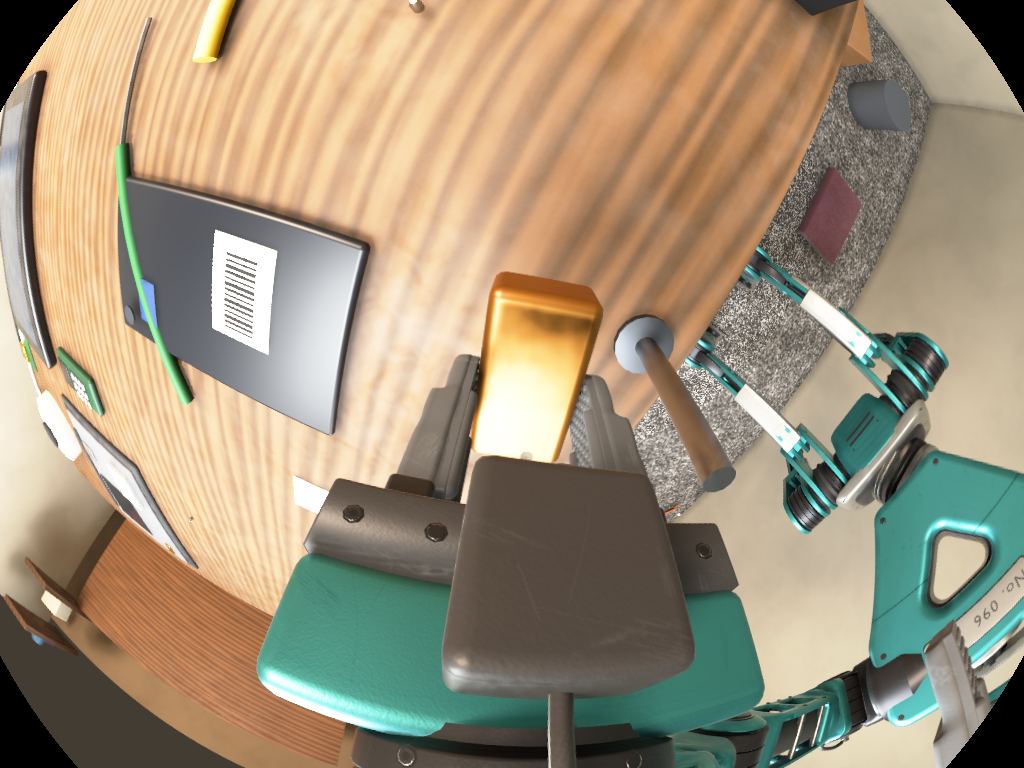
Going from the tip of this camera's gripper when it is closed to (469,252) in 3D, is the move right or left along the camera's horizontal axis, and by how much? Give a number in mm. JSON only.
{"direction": "left", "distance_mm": 33}

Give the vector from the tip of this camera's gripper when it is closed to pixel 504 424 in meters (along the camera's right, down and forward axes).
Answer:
(-0.010, 0.015, -0.002)

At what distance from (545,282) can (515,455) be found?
0.082 m

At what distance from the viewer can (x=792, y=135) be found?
140 mm

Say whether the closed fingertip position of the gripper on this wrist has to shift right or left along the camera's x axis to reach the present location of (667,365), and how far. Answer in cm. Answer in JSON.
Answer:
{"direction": "right", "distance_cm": 8.4}

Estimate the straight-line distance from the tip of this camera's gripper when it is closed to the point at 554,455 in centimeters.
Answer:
3.5

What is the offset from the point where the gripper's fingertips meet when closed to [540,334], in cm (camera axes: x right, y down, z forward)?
(0.4, -2.2, -2.6)

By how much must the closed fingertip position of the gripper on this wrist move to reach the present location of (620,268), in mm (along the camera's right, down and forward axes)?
(62, -77, 49)

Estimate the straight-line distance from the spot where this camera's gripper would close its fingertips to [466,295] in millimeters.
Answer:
96

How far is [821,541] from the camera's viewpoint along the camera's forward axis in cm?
74.5

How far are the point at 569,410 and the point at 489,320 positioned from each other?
5.3 cm

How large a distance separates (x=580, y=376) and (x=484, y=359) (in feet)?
0.131

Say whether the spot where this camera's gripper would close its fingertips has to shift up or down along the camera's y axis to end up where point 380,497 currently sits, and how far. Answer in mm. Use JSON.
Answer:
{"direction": "down", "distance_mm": 21}

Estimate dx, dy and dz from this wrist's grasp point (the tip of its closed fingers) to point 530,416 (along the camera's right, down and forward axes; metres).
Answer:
(0.001, 0.011, -0.005)

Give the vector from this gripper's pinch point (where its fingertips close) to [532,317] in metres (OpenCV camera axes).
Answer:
(0.001, -0.028, -0.030)

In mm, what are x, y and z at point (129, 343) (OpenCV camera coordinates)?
(-492, -52, 251)

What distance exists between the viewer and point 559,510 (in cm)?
4.8

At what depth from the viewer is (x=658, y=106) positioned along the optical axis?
14.9cm

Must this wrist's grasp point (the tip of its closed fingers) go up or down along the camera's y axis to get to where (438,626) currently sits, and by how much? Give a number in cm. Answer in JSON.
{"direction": "down", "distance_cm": 3.7}

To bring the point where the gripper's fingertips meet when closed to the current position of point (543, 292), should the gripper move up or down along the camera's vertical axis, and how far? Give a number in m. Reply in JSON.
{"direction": "up", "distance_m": 0.037}
